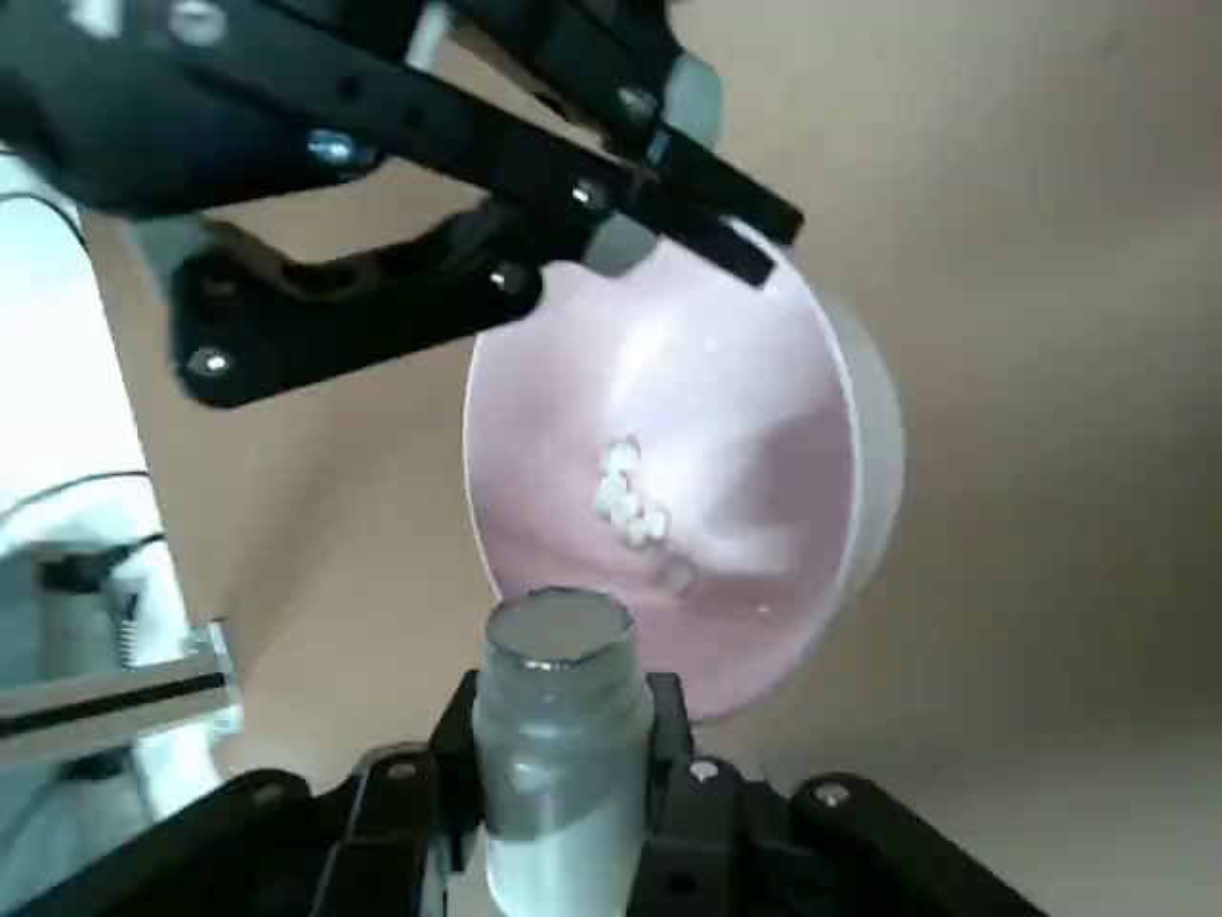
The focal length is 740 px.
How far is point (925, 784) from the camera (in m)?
0.329
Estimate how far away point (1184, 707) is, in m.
0.293
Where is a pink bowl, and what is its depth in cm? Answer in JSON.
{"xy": [659, 438], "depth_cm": 21.1}
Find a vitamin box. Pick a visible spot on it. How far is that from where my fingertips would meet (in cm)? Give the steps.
Where the fingertips would meet: pixel (575, 709), depth: about 15.6 cm
Vitamin box: pixel (566, 776), depth: about 11.6 cm
Forward = object depth - fingertip depth = 11.6 - 15.6 = -4.0 cm
Right of the fingertips: about 0.1 cm
Down from the fingertips: about -0.2 cm
Straight-line distance = sqrt(forward^2 + right^2 + down^2) = sqrt((-4.0)^2 + 0.1^2 + (-0.2)^2) = 4.0 cm
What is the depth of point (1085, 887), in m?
0.303
